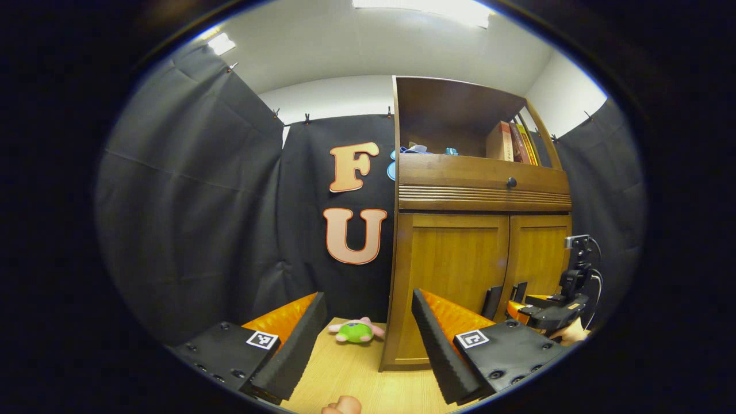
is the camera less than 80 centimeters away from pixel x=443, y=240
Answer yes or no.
Yes

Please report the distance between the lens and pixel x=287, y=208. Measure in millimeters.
922 millimeters

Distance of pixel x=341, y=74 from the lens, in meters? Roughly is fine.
1.86 meters

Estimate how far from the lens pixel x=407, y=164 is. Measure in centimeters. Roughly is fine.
41 centimeters

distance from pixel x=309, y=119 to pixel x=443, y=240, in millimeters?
1307 millimeters

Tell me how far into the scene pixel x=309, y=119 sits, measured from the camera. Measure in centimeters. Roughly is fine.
117 centimeters

